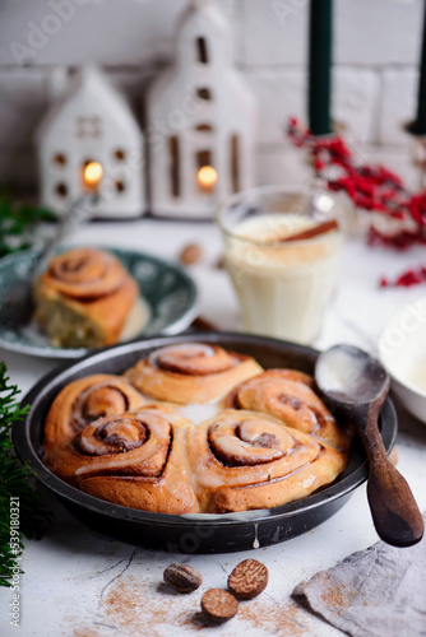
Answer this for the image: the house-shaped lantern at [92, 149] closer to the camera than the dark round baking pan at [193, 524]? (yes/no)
No
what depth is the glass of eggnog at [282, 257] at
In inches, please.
About 34.8in from the camera.
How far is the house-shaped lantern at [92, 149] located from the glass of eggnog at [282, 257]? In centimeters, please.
About 30.8cm.
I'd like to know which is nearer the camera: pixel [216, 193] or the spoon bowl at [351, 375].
It's the spoon bowl at [351, 375].
